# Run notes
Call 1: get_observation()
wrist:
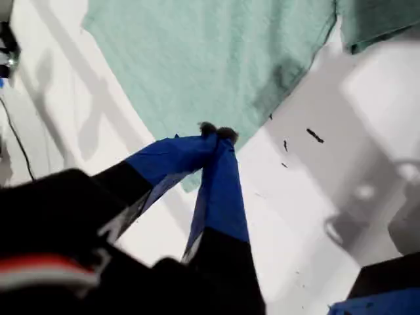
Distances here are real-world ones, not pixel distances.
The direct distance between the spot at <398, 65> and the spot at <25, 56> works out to eighteen inches.
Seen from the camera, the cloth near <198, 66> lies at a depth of eleven inches.
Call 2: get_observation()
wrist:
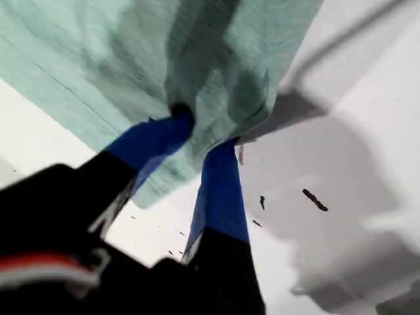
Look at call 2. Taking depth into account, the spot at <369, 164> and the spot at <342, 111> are one inch apart.
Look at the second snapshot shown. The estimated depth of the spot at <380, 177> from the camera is five inches.
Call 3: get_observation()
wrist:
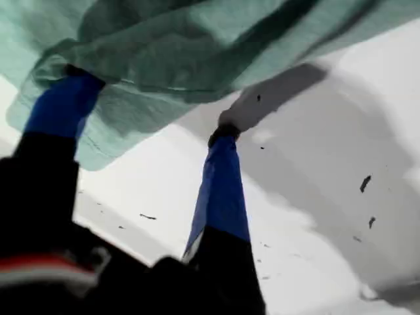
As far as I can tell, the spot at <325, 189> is five inches from the camera.
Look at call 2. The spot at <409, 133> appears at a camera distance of four inches.
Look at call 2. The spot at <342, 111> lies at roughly four inches from the camera.
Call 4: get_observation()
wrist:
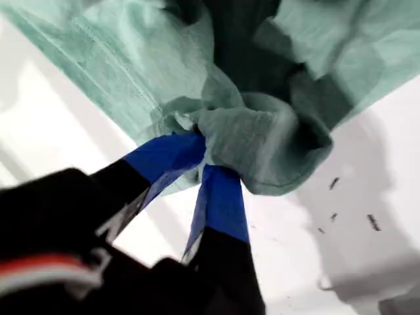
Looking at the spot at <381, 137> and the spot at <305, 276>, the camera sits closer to the spot at <381, 137>.
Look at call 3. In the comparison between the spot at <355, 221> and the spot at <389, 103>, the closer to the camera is the spot at <389, 103>.
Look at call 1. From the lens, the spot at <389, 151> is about eight inches away.
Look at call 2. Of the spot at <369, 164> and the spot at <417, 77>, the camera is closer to the spot at <417, 77>.
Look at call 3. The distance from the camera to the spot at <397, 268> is seven inches.
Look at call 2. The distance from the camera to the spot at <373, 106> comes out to four inches.
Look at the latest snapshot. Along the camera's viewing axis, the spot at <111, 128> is nine inches out.
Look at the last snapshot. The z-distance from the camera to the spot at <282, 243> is ten inches.
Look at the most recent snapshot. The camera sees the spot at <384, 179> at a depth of seven inches.
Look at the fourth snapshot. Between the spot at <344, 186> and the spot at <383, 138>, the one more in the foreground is the spot at <383, 138>.
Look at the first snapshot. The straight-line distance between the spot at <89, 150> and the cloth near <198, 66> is eight inches.
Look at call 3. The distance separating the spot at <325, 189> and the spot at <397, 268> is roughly three inches.
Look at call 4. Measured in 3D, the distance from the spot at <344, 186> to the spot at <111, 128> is six inches.
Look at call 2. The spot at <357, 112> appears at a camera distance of four inches.
